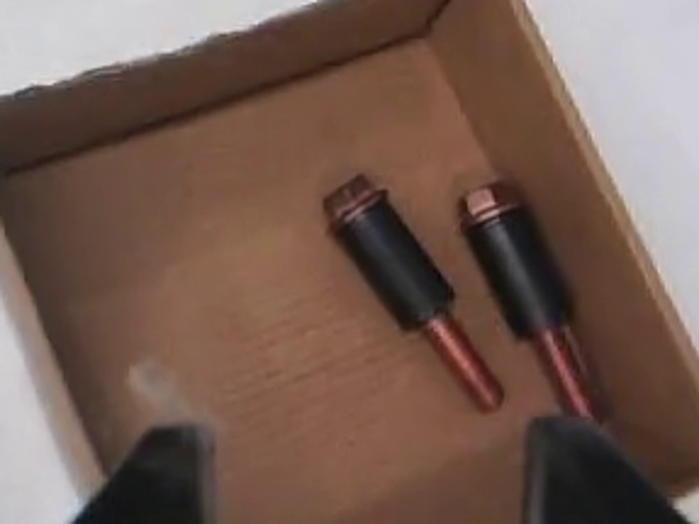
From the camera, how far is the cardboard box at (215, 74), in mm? Roughly 311 millimetres.
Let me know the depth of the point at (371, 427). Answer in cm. It's roughly 32.6 centimetres from the lens.
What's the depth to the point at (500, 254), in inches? Approximately 13.0 inches.
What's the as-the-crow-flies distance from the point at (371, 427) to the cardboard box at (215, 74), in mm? Roughly 103 millimetres in a straight line.
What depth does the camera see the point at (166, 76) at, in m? Maybe 0.297 metres.
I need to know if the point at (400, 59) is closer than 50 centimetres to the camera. Yes.
